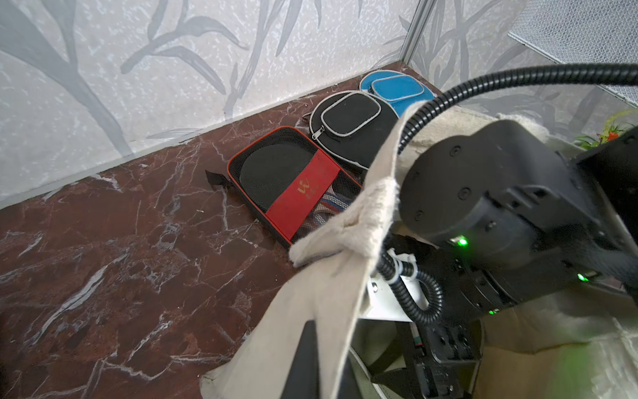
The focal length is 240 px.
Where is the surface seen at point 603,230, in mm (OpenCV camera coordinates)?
(137, 14, 113)

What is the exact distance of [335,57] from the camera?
630mm

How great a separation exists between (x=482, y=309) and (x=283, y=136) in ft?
1.338

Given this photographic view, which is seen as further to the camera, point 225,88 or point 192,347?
point 225,88

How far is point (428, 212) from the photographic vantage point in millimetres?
131

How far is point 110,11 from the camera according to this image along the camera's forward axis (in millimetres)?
323

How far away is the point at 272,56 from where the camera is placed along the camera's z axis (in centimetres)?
51.7

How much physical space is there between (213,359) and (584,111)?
0.847m

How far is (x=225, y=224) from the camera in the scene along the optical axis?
1.310 ft

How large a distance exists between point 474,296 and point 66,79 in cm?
54.7

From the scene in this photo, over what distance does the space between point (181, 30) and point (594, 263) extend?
0.531 m

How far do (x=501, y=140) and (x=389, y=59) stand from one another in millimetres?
786

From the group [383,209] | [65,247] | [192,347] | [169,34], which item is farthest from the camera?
[169,34]

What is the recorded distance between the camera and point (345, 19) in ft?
1.865

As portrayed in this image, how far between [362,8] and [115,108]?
0.559 meters

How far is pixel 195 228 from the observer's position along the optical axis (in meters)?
0.388

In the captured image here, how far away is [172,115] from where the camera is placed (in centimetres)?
46.6

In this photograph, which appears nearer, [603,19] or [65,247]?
[65,247]

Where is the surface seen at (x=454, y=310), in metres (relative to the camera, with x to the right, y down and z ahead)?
(0.105, 0.080, 0.186)

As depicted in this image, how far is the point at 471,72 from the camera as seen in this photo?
0.672 meters

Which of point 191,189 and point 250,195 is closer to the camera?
point 250,195

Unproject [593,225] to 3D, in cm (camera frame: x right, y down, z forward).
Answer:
(13.0, 1.2, 11.2)

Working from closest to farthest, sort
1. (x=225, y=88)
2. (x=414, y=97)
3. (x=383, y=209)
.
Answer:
(x=383, y=209), (x=225, y=88), (x=414, y=97)
